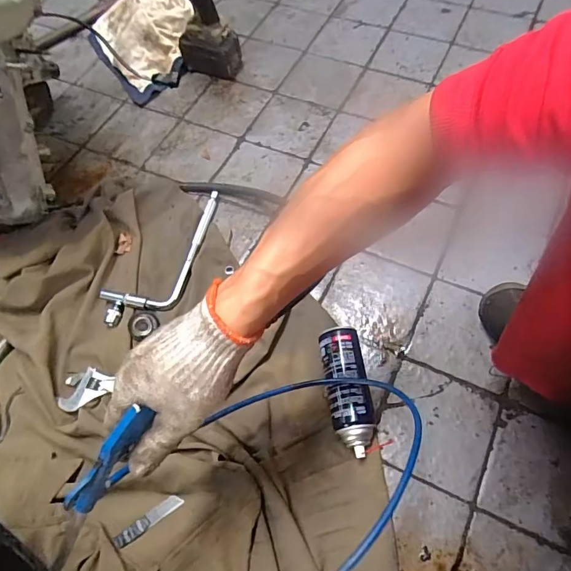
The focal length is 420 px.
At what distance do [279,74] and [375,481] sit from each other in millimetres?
847

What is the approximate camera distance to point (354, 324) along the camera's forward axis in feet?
2.224

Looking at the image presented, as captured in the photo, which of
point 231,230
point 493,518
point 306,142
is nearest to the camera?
point 493,518

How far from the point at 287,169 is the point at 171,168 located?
0.229m

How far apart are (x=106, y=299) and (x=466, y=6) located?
0.987 meters

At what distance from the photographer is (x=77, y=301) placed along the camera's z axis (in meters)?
0.729

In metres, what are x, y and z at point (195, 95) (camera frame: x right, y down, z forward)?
(-0.193, -0.410, 0.944)

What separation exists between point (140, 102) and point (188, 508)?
0.816 meters

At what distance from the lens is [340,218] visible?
333 millimetres

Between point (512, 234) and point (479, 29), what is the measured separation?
530mm

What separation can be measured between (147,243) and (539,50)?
662 mm

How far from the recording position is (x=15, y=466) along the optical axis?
60.5 cm

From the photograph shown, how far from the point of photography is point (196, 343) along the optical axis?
0.329 m

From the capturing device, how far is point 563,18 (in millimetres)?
260

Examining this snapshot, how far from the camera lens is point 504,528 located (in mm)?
514

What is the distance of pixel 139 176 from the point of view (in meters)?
0.847

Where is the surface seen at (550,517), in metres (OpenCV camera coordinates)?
(0.338, 0.295, 0.510)

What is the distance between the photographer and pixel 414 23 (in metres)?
0.955

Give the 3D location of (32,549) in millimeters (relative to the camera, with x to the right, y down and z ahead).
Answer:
(-318, 334, 540)

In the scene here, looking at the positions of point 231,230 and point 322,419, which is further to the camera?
point 231,230

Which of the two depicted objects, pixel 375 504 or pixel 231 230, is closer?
pixel 375 504

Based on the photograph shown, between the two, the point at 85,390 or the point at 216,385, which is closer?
the point at 216,385

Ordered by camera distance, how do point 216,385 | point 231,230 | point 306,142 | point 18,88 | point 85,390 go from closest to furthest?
point 216,385 → point 18,88 → point 85,390 → point 231,230 → point 306,142
